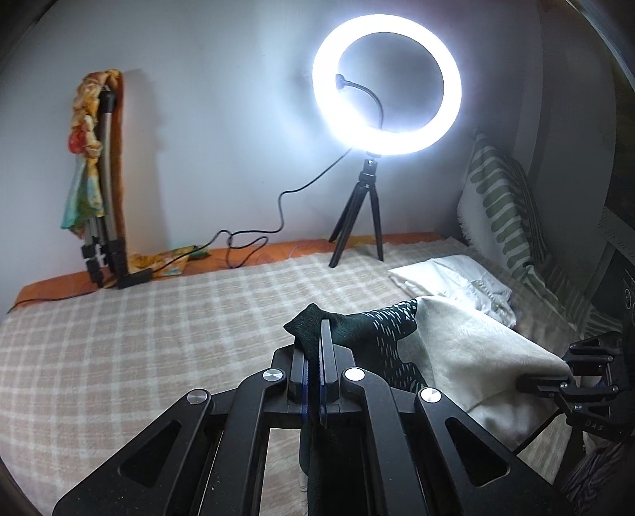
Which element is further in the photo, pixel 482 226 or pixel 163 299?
pixel 482 226

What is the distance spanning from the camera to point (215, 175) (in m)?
0.352

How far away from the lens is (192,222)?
372 mm

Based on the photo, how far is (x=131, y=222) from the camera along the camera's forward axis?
314mm

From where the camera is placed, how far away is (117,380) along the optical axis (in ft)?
0.550

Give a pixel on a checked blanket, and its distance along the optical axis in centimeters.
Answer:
(139,330), 23.1 centimeters

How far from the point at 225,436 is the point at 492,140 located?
3.366 feet

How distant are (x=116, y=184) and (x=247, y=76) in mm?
248

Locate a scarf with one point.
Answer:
(89, 192)

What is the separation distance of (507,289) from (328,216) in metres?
0.408

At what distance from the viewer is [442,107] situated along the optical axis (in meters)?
0.308

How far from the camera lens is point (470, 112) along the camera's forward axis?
0.531 m

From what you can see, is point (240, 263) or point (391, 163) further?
point (391, 163)

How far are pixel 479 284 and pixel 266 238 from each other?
0.404 metres

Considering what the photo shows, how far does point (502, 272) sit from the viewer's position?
21.77 inches

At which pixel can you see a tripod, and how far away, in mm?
(360, 192), 401 mm

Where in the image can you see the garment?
[456,349]

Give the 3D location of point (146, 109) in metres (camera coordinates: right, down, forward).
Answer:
(-0.244, -0.225, 0.241)

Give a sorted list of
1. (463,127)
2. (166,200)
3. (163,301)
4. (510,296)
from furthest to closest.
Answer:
(463,127), (510,296), (166,200), (163,301)

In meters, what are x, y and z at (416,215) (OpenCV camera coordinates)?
(0.287, -0.135, 0.636)

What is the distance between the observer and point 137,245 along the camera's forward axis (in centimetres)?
33.6

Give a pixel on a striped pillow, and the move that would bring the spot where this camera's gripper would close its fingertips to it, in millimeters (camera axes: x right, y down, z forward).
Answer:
[500, 206], offset (564, -208, 442)
